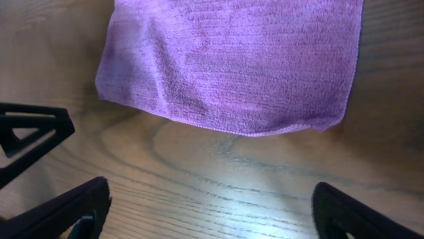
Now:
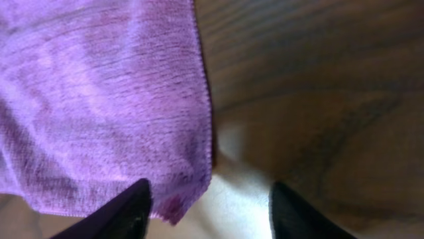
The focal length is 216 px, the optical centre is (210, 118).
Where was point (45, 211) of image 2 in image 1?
[180, 120]
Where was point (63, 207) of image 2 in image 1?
[196, 119]
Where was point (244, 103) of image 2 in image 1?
[386, 71]
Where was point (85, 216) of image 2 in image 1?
[215, 128]
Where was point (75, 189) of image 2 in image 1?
[206, 110]
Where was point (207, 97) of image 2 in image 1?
[356, 63]
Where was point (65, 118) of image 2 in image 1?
[217, 57]
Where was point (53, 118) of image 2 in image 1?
[206, 55]
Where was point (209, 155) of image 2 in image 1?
[346, 100]
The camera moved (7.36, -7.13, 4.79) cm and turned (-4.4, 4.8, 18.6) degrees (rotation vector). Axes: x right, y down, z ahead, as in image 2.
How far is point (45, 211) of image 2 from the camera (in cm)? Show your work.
In image 1: (180, 120)
Lens distortion: small
Corrected for the turn = (180, 120) rotated by (4.4, -4.8, -18.6) degrees = (161, 116)
Disparity in x = 161 - 45 = 116 px
Pixels from centre = 161 - 210 = -49 px
Depth = (focal length * move right - pixels from centre * move ahead) / disparity = (216 * 7.36 - (-49) * 4.79) / 116 = (1589.76 - (-234.71)) / 116 = 1824.47 / 116 = 15.7 cm
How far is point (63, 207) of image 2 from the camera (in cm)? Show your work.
In image 1: (196, 119)
Lens distortion: small
Corrected for the turn = (196, 119) rotated by (4.4, -4.8, -18.6) degrees = (176, 110)
Disparity in x = 176 - 63 = 113 px
Pixels from centre = 176 - 210 = -34 px
Depth = (focal length * move right - pixels from centre * move ahead) / disparity = (216 * 7.36 - (-34) * 4.79) / 113 = (1589.76 - (-162.86)) / 113 = 1752.62 / 113 = 15.5 cm
